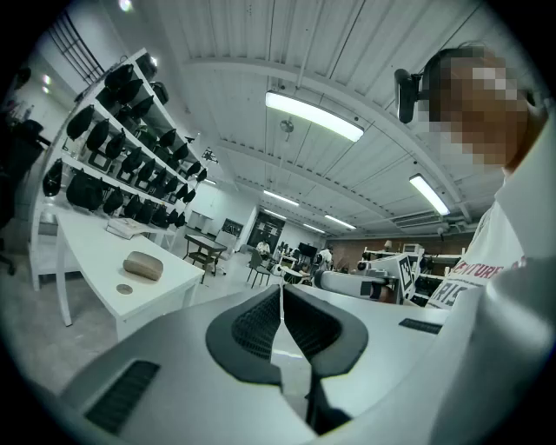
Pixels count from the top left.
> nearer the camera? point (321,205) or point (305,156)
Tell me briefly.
Point (305,156), I think.
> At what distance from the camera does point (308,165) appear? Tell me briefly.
Roughly 9.0 ft from the viewpoint.
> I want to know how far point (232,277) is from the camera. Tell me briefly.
8.9 ft from the camera.
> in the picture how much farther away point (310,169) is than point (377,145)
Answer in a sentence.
I'd say 4.4 ft.
